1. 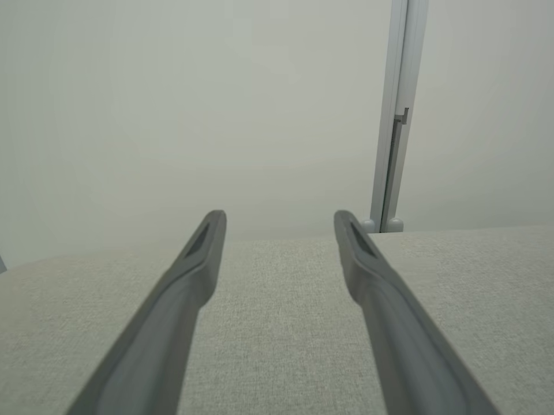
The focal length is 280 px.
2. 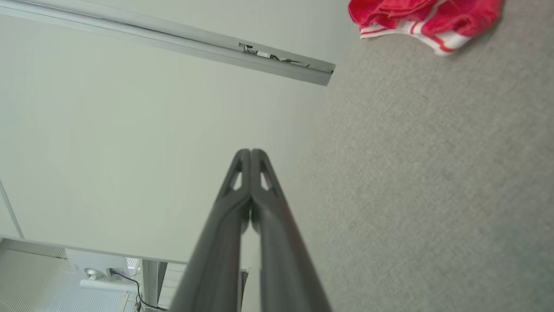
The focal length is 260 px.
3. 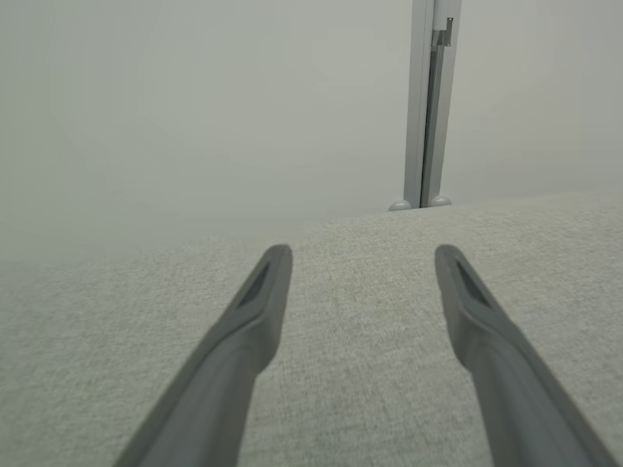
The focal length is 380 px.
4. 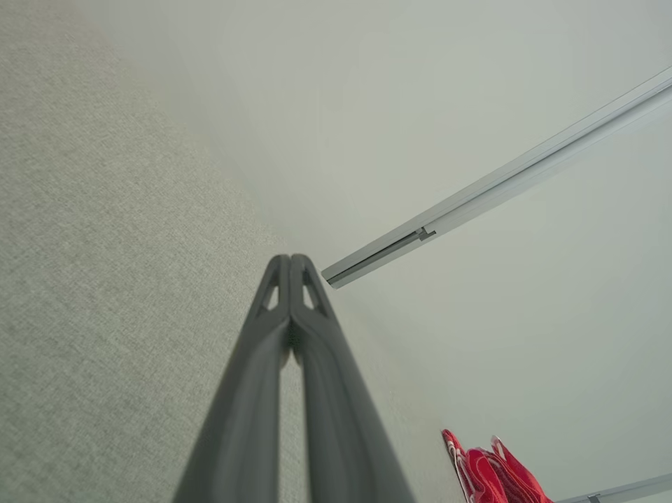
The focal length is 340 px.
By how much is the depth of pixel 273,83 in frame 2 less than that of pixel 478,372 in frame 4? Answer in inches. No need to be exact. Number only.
10
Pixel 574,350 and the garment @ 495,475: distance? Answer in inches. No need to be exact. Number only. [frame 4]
20
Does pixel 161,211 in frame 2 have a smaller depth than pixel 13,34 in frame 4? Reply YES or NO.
NO.
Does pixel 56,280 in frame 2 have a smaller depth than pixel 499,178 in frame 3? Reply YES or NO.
NO.
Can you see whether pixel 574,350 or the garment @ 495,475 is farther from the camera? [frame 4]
pixel 574,350
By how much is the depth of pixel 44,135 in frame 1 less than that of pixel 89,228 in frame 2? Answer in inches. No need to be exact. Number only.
16
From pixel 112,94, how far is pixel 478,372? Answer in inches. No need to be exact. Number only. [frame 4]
39
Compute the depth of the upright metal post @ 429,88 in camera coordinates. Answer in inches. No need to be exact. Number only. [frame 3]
21
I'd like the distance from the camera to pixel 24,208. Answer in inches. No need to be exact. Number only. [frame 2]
35
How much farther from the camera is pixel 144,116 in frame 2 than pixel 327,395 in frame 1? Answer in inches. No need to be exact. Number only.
21
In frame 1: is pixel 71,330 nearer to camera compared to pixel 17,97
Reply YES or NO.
YES.
